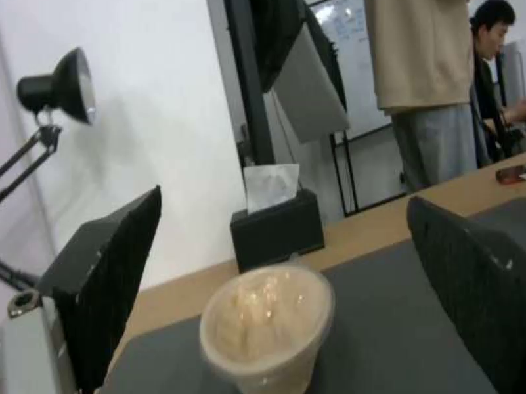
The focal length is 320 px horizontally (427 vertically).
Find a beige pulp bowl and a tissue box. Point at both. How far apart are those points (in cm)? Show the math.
Beige pulp bowl: pixel (266, 322), depth: about 42.3 cm
Tissue box: pixel (284, 230), depth: about 70.2 cm
Offset across the image: about 8.9 cm
Depth offset = 70.2 - 42.3 = 27.9 cm
Total distance = sqrt(offset across the image^2 + depth offset^2) = sqrt(8.9^2 + 27.9^2) = 29.3 cm
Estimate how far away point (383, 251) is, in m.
0.582
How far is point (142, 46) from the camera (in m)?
0.820
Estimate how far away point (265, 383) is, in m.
0.280
